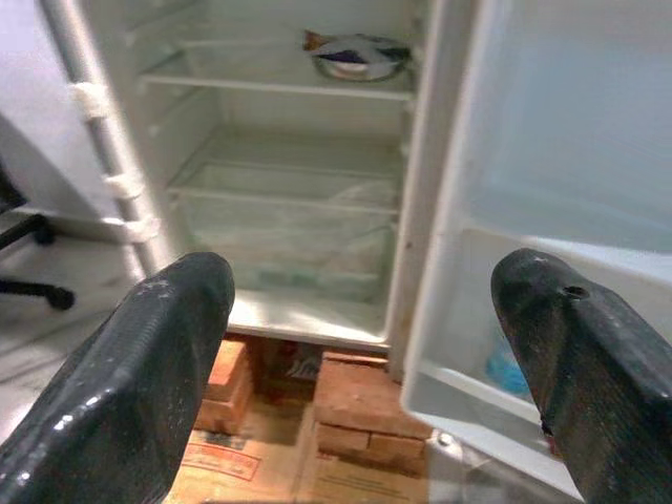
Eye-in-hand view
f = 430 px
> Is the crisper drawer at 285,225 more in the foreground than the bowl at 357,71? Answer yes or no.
No
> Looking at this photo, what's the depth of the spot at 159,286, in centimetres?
Approximately 7.4 centimetres
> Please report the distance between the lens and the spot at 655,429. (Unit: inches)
Approximately 2.2 inches
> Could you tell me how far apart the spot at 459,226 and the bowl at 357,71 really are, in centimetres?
Approximately 26.8 centimetres
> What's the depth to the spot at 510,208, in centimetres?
Approximately 40.2 centimetres
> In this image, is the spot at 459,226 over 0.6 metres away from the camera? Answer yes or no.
No
